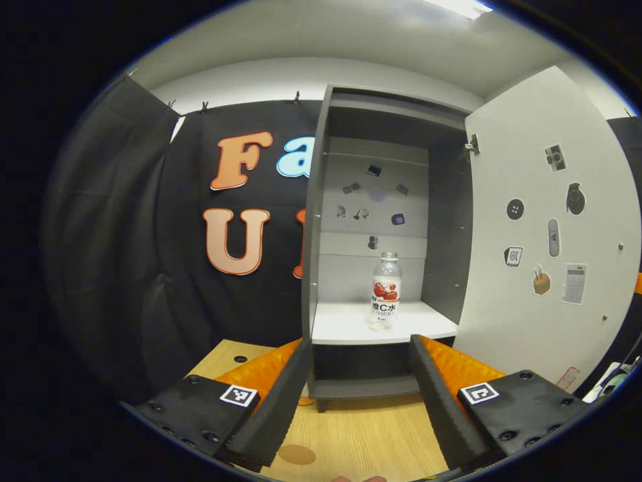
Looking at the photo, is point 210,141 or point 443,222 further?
point 210,141

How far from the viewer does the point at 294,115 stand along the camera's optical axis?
36.61 inches

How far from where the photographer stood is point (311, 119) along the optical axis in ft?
3.048

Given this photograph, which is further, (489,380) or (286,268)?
(286,268)

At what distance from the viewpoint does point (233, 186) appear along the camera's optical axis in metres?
0.900

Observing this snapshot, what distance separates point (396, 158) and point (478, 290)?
22.55 inches

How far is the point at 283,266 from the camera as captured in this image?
2.835ft

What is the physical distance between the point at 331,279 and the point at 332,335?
0.284m

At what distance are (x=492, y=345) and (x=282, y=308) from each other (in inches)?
31.09

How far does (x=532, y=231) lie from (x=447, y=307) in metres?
0.345

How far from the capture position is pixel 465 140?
408 millimetres

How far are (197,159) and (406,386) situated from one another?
4.440 ft

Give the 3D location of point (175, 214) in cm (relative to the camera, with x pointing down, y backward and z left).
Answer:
(-14.7, -87.7, 73.0)

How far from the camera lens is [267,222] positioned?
874 mm

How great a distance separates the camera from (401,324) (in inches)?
18.23

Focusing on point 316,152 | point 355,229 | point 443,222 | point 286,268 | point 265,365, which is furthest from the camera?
point 286,268

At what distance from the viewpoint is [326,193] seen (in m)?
0.692

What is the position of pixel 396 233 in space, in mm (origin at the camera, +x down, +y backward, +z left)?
(-30, -674, -250)

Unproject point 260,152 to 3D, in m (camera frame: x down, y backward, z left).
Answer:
(-0.467, -0.912, 0.302)

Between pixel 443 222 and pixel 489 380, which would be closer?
pixel 489 380

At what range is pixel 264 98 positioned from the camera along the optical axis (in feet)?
3.078

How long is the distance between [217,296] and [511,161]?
115.9cm

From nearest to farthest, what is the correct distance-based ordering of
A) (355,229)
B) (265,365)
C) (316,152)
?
1. (265,365)
2. (316,152)
3. (355,229)
